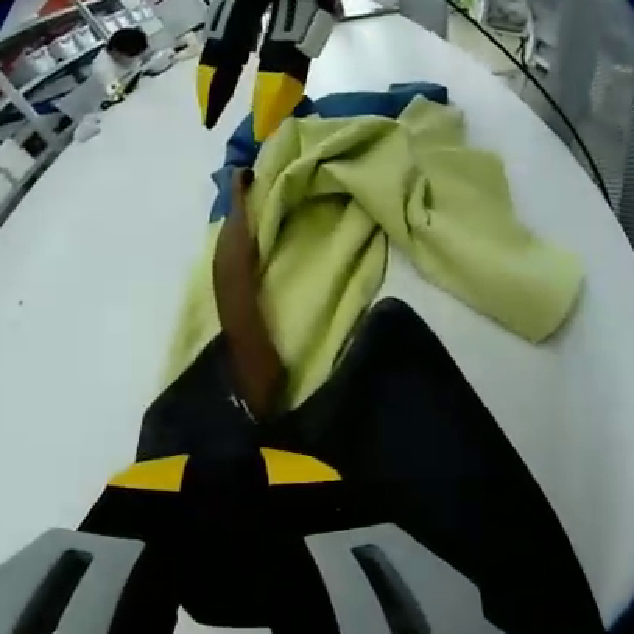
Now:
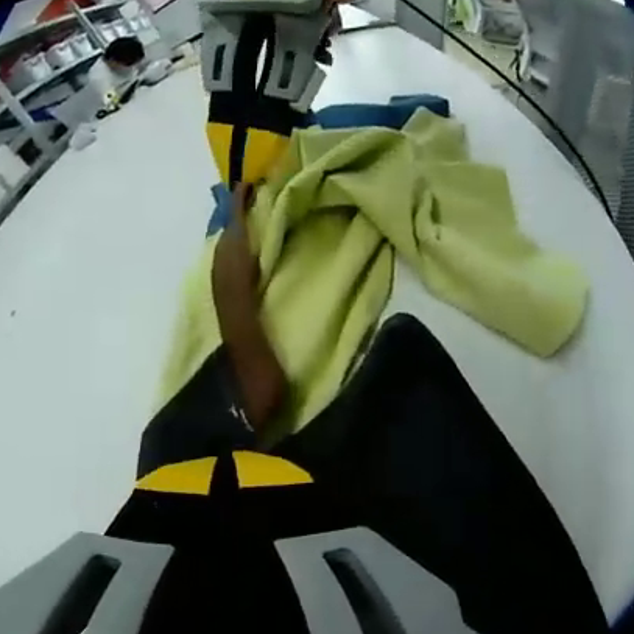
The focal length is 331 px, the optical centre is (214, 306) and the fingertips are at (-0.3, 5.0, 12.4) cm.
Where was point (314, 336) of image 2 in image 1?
[309, 321]
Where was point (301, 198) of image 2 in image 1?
[296, 185]
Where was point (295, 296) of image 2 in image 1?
[291, 281]
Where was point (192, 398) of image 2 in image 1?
[190, 385]
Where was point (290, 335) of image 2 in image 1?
[285, 319]
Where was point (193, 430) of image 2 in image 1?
[193, 418]
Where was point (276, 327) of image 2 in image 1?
[271, 312]
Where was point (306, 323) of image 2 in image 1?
[301, 308]
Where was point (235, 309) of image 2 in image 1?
[235, 293]
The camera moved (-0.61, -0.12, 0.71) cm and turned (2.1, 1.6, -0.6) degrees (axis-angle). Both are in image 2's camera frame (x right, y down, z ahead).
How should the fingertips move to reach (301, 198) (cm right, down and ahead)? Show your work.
Same point in image 1: (296, 185)
Lens distortion: small
Without the rotation = (296, 185) rotated by (-2.1, -1.6, 0.6) degrees = (286, 200)
Parallax in x = 286 − 301 = -15 px
Pixels from centre = 286 − 214 = 72 px
Depth = (focal length × move right − pixels from centre × move ahead) / parallax = (331 × (-0.61) − 72 × 0.71) / (-15) = (-201.91 − 51.12) / (-15) = -253.03 / (-15) = 16.9 cm
Right of the camera ≈ 4.7 cm
Down from the camera ≈ -5.8 cm
Offset = (right, down, depth) − fingertips = (4.7, -5.8, 16.9) − (-0.3, 5.0, 12.4) = (5.0, -10.8, 4.5) cm
Between the fingers? no
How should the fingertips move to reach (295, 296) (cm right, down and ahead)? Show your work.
Same point in image 1: (291, 281)
Lens distortion: small
Without the rotation = (291, 281) rotated by (-2.1, -1.6, 0.6) degrees = (281, 294)
Parallax in x = 281 − 295 = -14 px
Pixels from centre = 281 − 214 = 67 px
Depth = (focal length × move right − pixels from centre × move ahead) / parallax = (331 × (-0.61) − 67 × 0.71) / (-14) = (-201.91 − 47.57) / (-14) = -249.48 / (-14) = 17.8 cm
Right of the camera = (x − centre x) × depth / focal length = (295 − 214) × 17.8 / 331 = 4.4 cm
Down from the camera = (y − centre y) × depth / focal length = (296 − 306) × 17.8 / 331 = -0.5 cm
Offset = (right, down, depth) − fingertips = (4.4, -0.5, 17.8) − (-0.3, 5.0, 12.4) = (4.7, -5.5, 5.4) cm
Between the fingers? no
